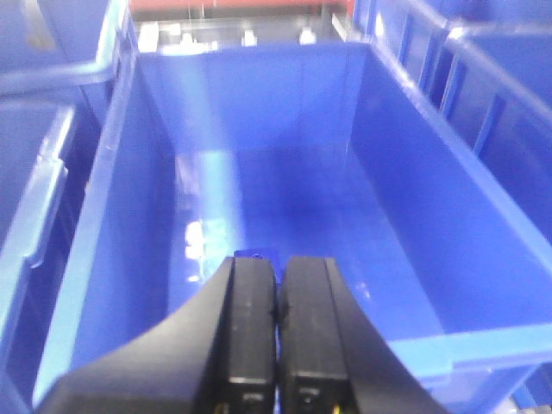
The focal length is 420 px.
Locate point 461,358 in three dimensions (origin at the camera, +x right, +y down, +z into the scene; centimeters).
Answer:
(11.8, 10.3, 25.7)

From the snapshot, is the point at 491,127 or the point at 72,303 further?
the point at 491,127

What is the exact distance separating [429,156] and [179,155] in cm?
38.3

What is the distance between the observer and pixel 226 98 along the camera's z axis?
2.057 feet

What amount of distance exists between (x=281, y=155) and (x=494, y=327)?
1.297ft

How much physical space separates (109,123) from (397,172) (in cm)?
34.2

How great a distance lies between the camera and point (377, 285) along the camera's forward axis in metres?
0.486

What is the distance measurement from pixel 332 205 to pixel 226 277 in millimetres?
499

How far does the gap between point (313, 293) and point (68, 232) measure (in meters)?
0.398

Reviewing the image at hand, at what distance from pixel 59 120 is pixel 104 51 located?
0.115 m

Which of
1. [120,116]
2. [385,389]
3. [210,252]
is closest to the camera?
[385,389]

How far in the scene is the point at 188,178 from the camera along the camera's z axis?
2.094ft

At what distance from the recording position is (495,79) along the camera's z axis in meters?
0.518

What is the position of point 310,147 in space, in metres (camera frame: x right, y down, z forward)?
(0.073, -0.065, 0.695)

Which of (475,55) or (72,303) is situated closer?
(72,303)

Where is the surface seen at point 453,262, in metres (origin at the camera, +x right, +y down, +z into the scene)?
(0.185, 0.075, 0.419)

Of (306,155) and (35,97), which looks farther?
(306,155)

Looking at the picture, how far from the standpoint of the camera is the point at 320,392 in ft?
0.237

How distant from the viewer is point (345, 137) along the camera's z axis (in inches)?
27.21

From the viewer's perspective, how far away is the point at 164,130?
0.644m

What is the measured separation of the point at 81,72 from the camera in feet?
1.597

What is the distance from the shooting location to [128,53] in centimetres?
57.7

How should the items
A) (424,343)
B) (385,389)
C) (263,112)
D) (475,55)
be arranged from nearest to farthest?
(385,389) → (424,343) → (475,55) → (263,112)
